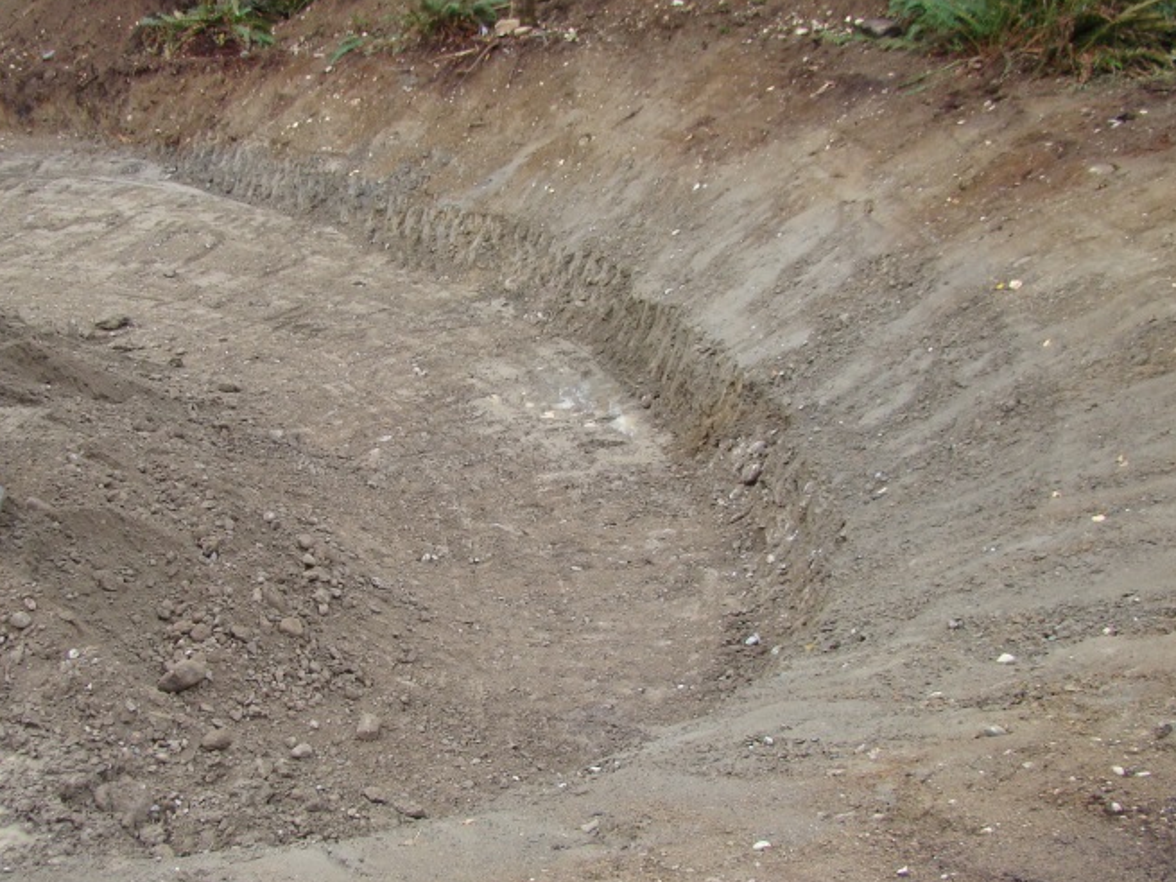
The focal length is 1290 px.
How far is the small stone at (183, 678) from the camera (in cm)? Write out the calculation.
Opposite edges: (157, 684), (208, 670)
True size ≈ 29.3 cm
Apparent size = √((208 − 157)² + (684 − 670)²) = 53 px
Distance = focal length × true size ÷ apparent size = 1290 × 29.3 ÷ 53 = 713.2 cm
